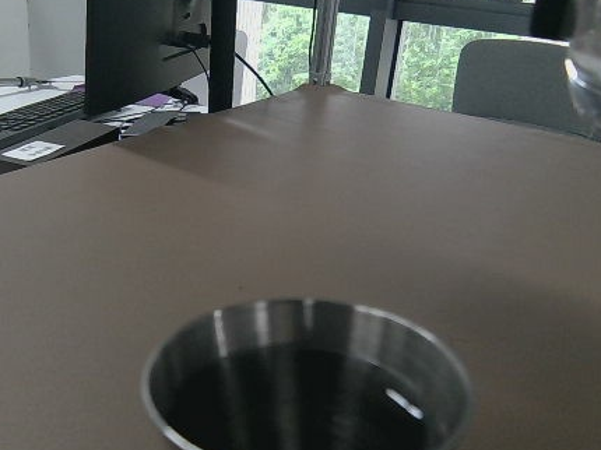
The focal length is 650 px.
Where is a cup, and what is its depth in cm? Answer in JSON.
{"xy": [303, 418], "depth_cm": 11.5}
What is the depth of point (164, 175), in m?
0.77
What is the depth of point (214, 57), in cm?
106.7
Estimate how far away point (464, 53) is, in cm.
214.5
